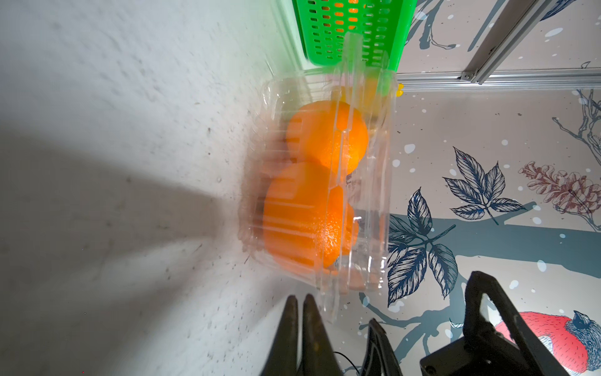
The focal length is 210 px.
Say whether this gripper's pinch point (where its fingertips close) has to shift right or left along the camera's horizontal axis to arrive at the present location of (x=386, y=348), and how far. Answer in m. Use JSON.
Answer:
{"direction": "right", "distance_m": 0.057}

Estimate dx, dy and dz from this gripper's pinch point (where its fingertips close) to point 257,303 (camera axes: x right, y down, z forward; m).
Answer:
(-0.036, 0.045, 0.084)

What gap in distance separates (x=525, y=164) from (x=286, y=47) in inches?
29.43

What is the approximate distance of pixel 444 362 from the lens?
17.9cm

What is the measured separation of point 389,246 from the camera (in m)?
0.634

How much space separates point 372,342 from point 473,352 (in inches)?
4.26

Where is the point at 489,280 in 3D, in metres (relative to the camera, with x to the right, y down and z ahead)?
(0.139, 0.066, 0.154)

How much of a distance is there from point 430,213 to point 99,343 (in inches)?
27.94

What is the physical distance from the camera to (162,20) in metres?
0.072

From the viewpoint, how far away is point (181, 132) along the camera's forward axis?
0.084m

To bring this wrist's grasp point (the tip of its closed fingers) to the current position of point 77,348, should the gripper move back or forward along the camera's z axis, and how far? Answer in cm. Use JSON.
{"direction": "back", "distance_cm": 3.7}

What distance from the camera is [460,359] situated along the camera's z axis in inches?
7.03

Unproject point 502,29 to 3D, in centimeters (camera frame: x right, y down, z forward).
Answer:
(50.9, -36.1, 52.6)

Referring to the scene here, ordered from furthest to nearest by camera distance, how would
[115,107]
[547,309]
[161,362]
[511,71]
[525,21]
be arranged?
[511,71]
[547,309]
[525,21]
[161,362]
[115,107]

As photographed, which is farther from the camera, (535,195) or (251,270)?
(535,195)

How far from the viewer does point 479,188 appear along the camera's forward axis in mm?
595

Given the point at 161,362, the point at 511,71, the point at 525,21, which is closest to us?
the point at 161,362

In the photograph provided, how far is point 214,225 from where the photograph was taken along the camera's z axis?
112 millimetres

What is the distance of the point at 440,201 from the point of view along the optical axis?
2.019 ft

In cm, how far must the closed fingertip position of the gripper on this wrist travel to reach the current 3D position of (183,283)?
5.3

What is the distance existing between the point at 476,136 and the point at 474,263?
1.137 ft

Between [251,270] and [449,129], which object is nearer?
[251,270]

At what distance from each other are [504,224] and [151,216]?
0.778 metres

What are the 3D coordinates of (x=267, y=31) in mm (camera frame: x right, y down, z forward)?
(-23, -102, 151)

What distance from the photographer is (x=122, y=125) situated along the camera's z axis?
63 millimetres

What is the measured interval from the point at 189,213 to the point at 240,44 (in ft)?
0.297

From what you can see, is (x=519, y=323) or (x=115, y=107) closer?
(x=115, y=107)
